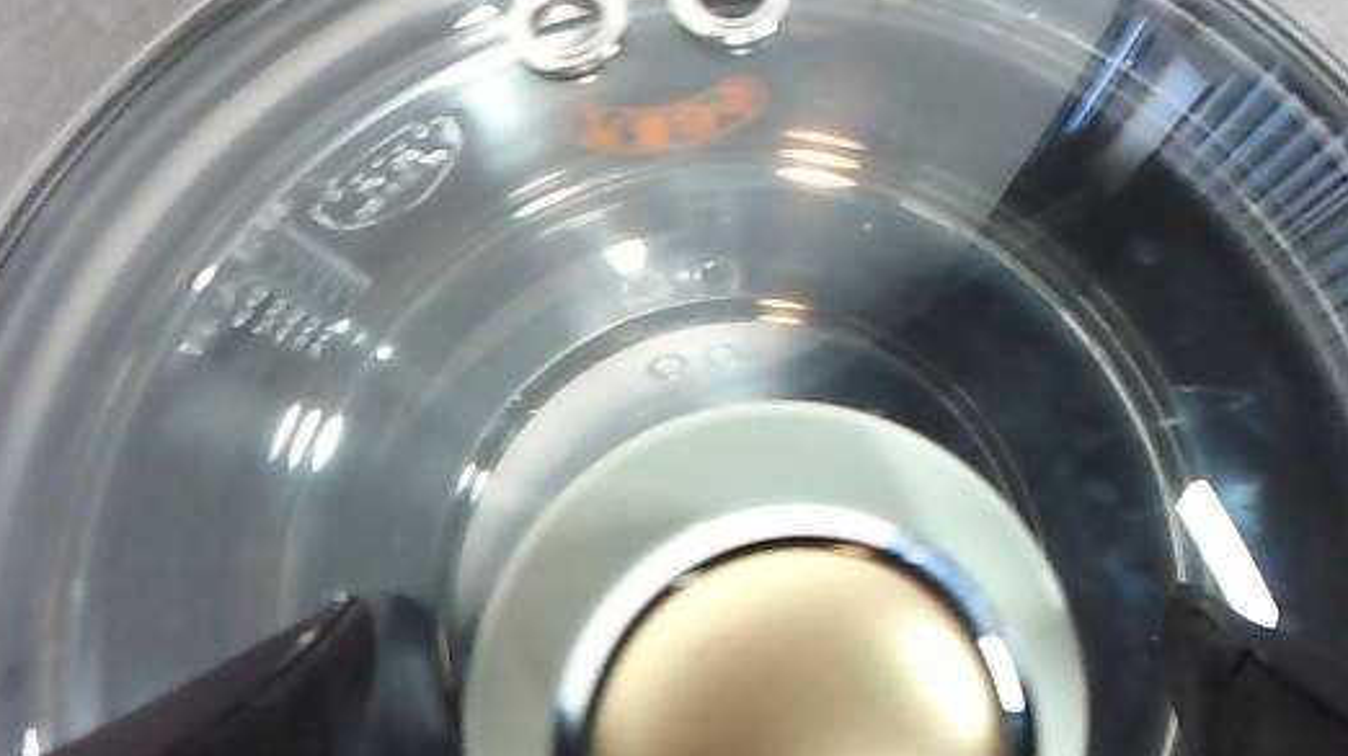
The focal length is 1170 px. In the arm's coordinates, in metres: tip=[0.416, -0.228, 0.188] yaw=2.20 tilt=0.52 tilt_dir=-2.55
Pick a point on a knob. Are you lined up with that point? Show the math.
Knob: at (791, 731)
Where the gripper would land: (770, 630)
Gap right in the image ≈ 0.001 m
Gap up in the image ≈ -0.008 m
Image right, in the arm's axes = (cos(yaw), sin(yaw)) = (cos(2.20), sin(2.20)) = (-0.589, 0.808)
Image up, in the arm's axes = (-sin(yaw), cos(yaw)) = (-0.808, -0.589)
Move = gap right · image right + gap up · image up = 0.001 · (-0.589, 0.808) + (-0.008) · (-0.808, -0.589) = (0.006, 0.006) m
Target = tip + move = (0.416, -0.228) + (0.006, 0.006) = (0.422, -0.222) m
Length of the move = √(0.006² + 0.006²) = 0.008 m
Lined up (within 0.02 m)? 0.008 < 0.02, so yes
